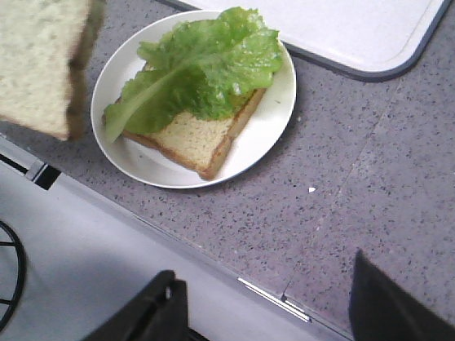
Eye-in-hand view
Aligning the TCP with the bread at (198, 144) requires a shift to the left.
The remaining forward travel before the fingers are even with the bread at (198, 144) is 22.3 centimetres.
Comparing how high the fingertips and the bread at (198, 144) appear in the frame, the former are lower.
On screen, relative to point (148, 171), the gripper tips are lower.
